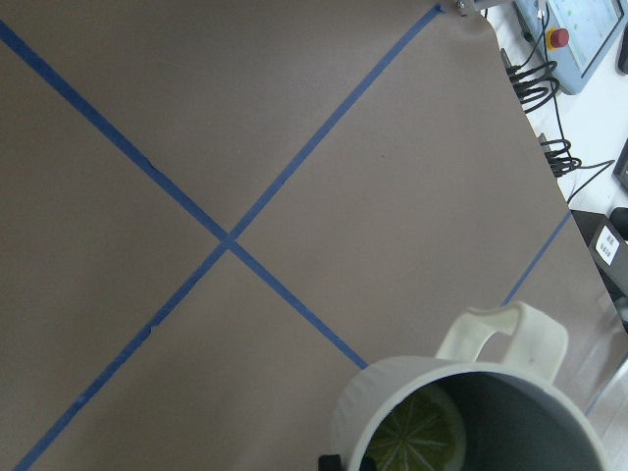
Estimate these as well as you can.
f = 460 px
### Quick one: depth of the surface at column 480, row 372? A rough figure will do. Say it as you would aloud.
Two hundred twenty millimetres.

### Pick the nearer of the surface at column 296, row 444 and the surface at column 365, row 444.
The surface at column 365, row 444.

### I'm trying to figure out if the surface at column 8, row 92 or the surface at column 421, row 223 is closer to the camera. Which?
The surface at column 8, row 92.

